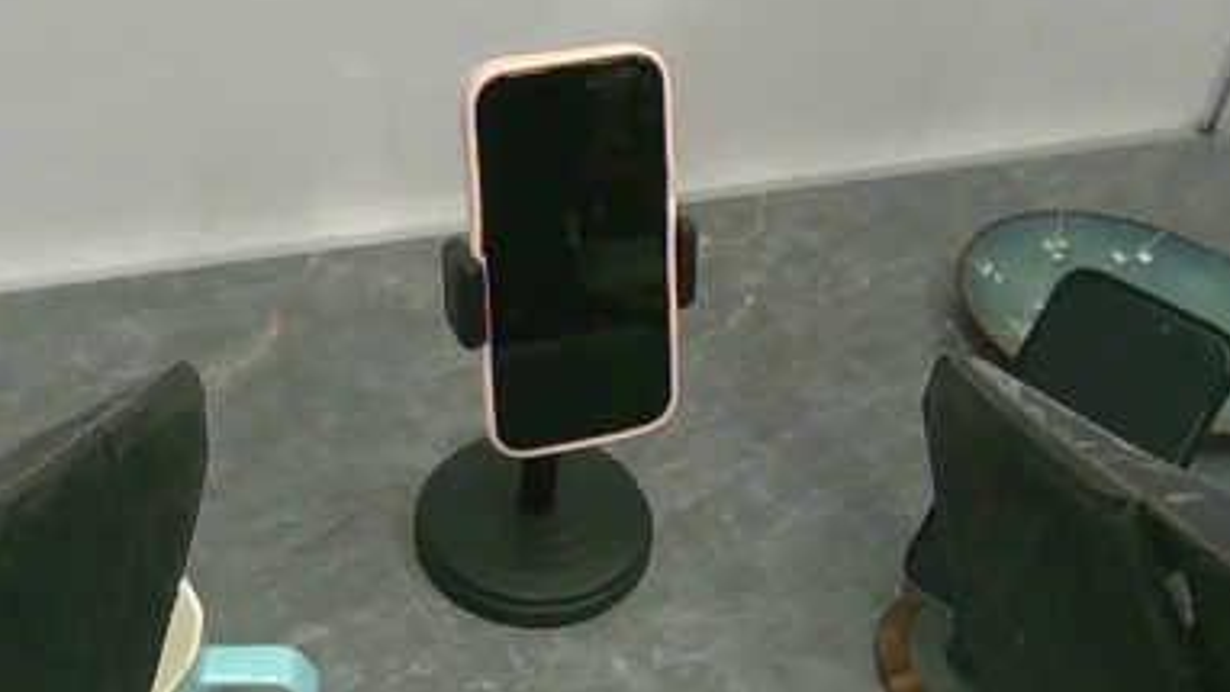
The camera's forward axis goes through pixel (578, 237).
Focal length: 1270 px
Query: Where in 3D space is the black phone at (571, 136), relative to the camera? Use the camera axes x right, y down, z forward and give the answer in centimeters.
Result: (-0.2, -3.5, 44.0)
